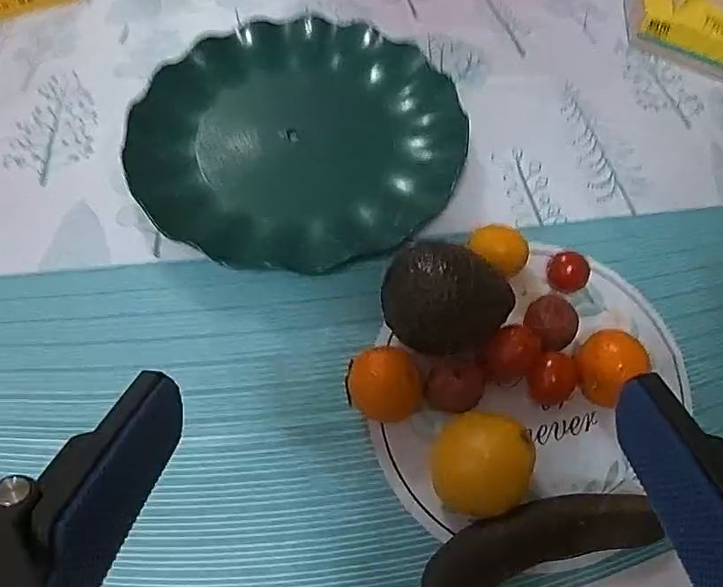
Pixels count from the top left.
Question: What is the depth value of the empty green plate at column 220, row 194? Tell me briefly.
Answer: 340 mm.

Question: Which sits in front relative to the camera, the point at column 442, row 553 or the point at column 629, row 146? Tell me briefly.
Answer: The point at column 442, row 553 is nearer.

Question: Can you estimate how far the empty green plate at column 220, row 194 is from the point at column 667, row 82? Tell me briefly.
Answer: Close to 426 mm.

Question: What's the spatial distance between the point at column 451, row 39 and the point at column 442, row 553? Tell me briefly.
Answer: roughly 408 mm

